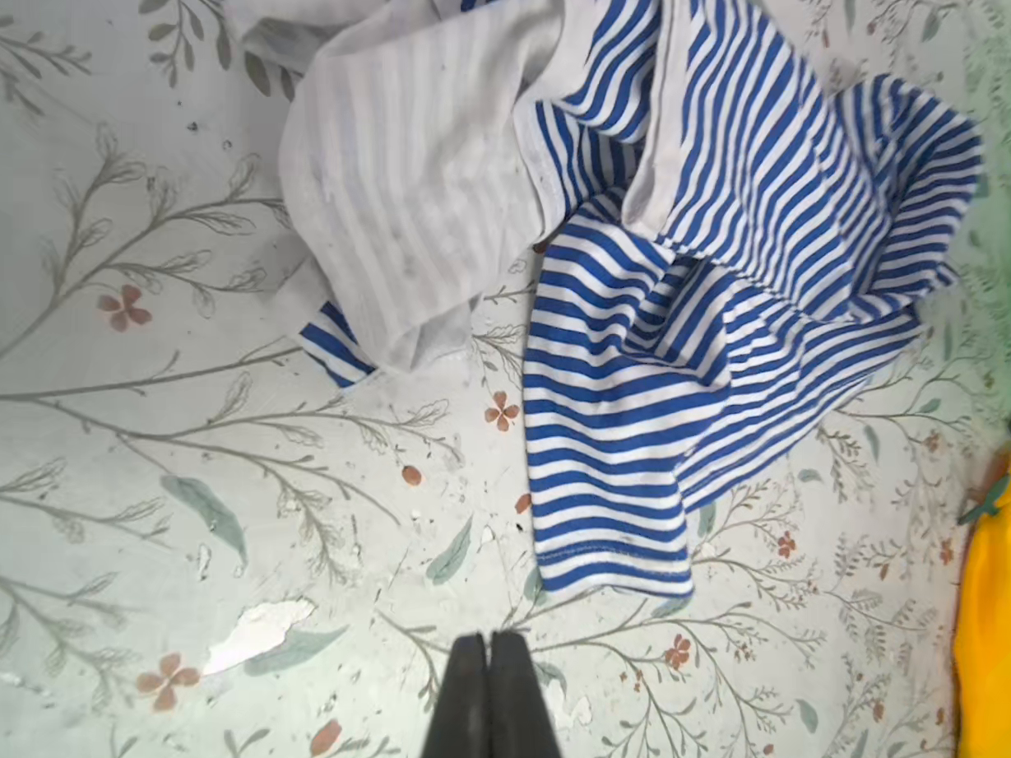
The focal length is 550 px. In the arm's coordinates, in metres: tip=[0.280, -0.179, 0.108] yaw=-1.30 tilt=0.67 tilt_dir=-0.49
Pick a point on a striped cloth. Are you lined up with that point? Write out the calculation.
Striped cloth: pixel (750, 207)
Going straight down, the gripper lands at: (358, 511)
Error right in the image ≈ 0.159 m
Error up in the image ≈ 0.106 m
Image right, in the arm's axes = (cos(yaw), sin(yaw)) = (cos(-1.30), sin(-1.30)) = (0.267, -0.964)
Image up, in the arm's axes = (-sin(yaw), cos(yaw)) = (0.964, 0.267)
Move = error right × image right + error up × image up = 0.159 × (0.267, -0.964) + 0.106 × (0.964, 0.267) = (0.145, -0.125) m
New position = tip + move = (0.280, -0.179) + (0.145, -0.125) = (0.425, -0.304) m
Distance to move = √(0.145² + (-0.125)²) = 0.191 m
Lined up (within 0.02 m)? 0.191 ≥ 0.02, so no
